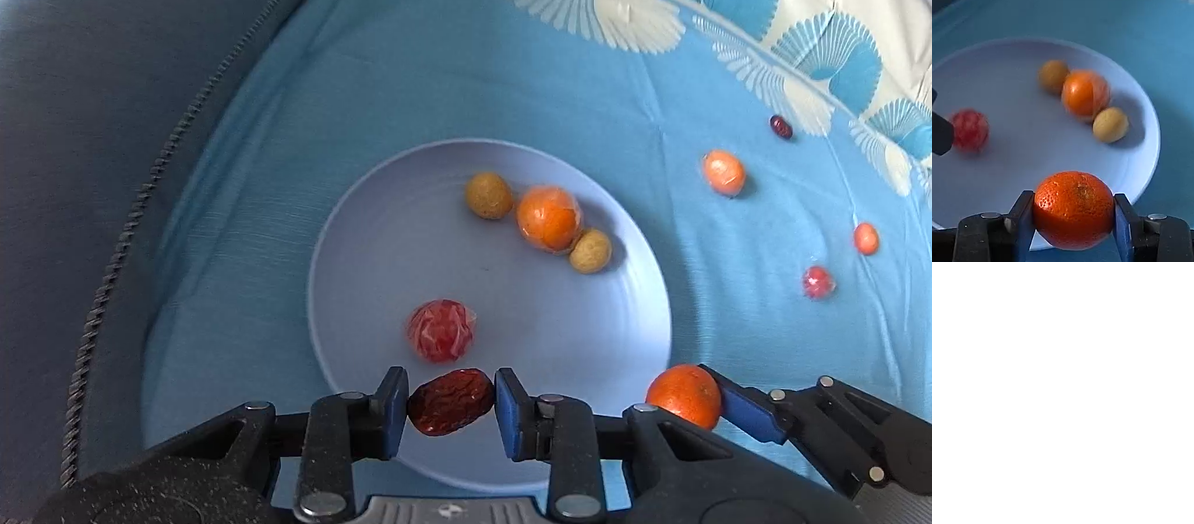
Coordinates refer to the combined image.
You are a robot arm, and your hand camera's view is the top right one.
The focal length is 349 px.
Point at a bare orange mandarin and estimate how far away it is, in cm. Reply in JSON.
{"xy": [1073, 210], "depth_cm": 11.9}
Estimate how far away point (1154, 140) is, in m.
0.242
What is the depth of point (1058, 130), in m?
0.265
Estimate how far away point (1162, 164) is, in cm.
25.7
